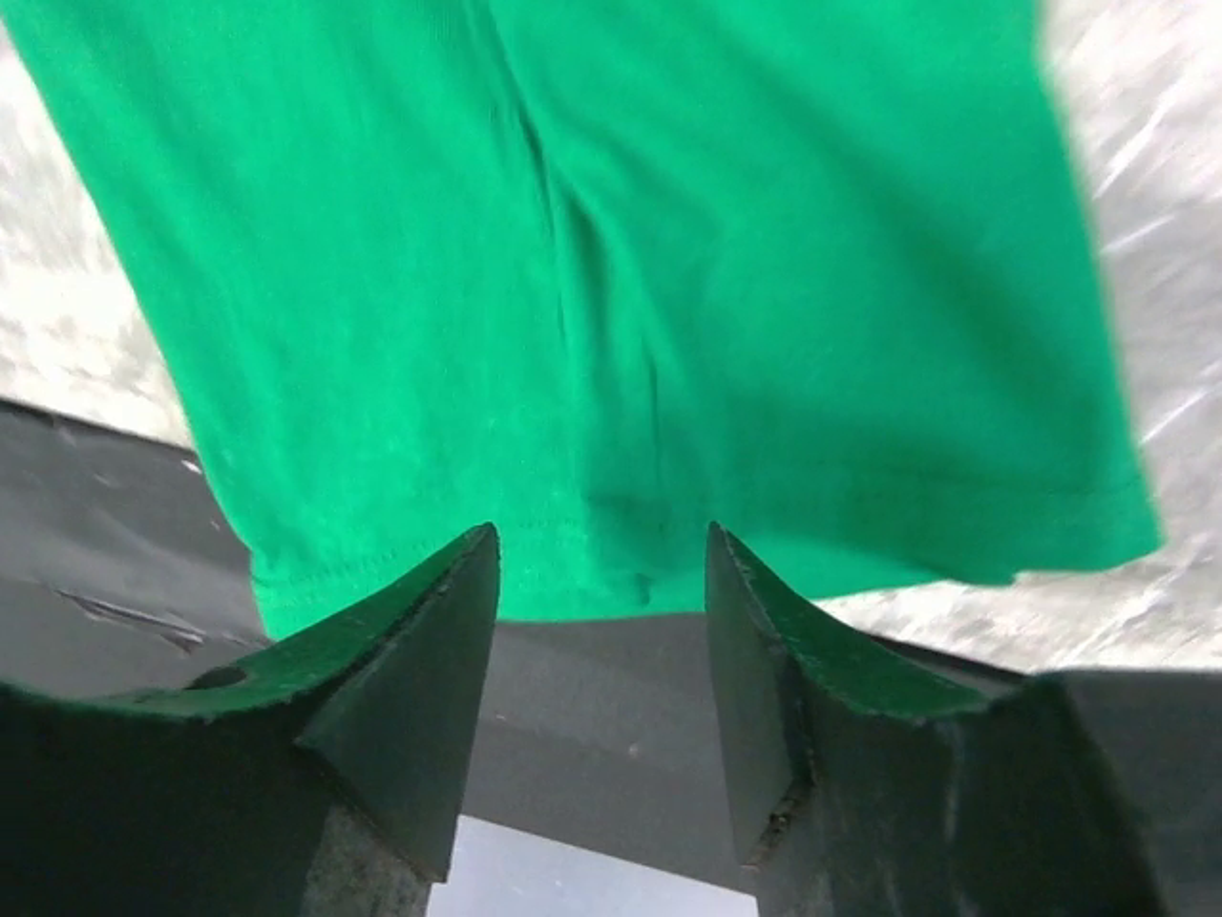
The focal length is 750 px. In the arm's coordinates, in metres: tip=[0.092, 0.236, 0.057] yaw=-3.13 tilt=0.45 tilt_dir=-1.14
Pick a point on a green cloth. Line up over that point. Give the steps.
Green cloth: pixel (600, 277)
Going straight down, the gripper lands at: (642, 448)
Gap right in the image ~ -0.010 m
Gap up in the image ~ 0.042 m
Image right, in the arm's axes = (cos(yaw), sin(yaw)) = (cos(-3.13), sin(-3.13)) = (-1.000, -0.012)
Image up, in the arm's axes = (-sin(yaw), cos(yaw)) = (0.012, -1.000)
Move = gap right * image right + gap up * image up = -0.010 * (-1.000, -0.012) + 0.042 * (0.012, -1.000) = (0.011, -0.042) m
New position = tip + move = (0.092, 0.236) + (0.011, -0.042) = (0.103, 0.194) m
Length of the move = sqrt(0.011**2 + (-0.042)**2) = 0.043 m
Lined up before moving (within 0.02 m)? 0.043 >= 0.02, so no
